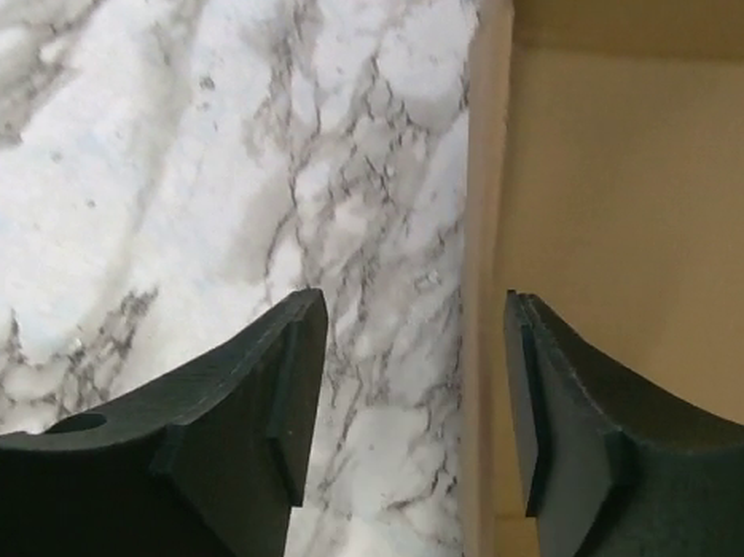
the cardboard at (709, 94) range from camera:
26.1cm
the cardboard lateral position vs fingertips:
Right 11.9cm
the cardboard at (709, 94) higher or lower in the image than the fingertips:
Higher
